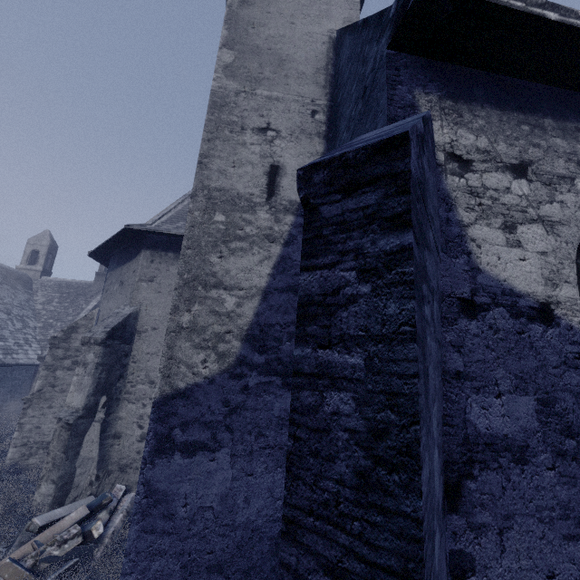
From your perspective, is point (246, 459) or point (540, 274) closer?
point (540, 274)

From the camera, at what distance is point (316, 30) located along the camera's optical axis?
21.5 ft

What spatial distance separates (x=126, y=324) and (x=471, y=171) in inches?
328

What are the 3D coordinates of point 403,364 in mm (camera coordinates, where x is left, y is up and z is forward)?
(-496, -326, 1266)

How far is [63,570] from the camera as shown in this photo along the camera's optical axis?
4.49 metres

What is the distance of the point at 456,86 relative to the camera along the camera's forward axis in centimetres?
322

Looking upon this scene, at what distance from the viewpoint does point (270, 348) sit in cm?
456

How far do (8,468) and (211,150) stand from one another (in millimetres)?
10524

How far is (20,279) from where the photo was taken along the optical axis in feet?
69.2

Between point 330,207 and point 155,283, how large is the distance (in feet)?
26.7

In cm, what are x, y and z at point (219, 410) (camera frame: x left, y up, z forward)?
(102, -176, 423)

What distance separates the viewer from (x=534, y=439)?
7.74ft

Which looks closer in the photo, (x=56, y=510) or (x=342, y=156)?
(x=342, y=156)

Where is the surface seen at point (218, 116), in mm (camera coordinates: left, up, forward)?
(1364, 3326, 5559)

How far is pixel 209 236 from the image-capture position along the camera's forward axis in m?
4.90

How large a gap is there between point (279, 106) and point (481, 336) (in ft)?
18.3

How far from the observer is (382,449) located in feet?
3.98

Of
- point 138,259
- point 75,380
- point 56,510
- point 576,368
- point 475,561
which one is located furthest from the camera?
point 138,259

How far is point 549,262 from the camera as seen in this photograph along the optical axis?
2818 mm

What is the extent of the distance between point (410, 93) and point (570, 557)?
4283 millimetres

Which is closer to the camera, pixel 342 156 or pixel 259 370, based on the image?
pixel 342 156

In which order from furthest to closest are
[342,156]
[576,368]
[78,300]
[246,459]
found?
[78,300] → [246,459] → [576,368] → [342,156]

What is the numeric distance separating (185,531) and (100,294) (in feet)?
73.7
